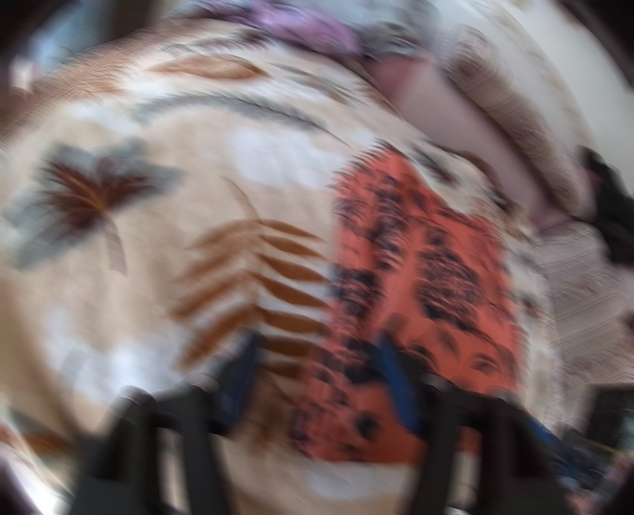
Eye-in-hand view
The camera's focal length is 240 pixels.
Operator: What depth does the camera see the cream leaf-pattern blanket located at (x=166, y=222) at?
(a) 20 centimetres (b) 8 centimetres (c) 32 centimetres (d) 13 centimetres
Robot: (d)
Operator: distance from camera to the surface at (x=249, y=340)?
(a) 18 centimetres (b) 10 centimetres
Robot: (b)
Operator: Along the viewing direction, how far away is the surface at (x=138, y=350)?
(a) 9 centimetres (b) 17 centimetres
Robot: (a)
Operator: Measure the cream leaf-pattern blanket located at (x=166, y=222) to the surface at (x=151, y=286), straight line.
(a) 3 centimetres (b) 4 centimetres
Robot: (b)
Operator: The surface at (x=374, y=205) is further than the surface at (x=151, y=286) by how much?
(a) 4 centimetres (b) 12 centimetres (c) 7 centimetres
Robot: (c)
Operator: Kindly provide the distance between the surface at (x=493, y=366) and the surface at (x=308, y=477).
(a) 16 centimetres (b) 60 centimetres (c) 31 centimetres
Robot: (a)
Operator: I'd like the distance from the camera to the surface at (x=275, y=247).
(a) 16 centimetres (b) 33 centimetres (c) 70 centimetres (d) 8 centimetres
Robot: (a)
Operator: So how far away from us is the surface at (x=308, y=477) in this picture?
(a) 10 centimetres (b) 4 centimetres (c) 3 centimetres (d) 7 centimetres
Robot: (a)
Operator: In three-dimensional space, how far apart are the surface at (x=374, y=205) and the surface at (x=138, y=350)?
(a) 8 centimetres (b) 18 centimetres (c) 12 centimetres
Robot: (b)
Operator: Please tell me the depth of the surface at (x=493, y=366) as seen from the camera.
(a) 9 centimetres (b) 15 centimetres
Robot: (b)
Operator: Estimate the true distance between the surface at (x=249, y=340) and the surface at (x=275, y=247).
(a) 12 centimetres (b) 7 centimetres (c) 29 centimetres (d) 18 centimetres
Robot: (b)
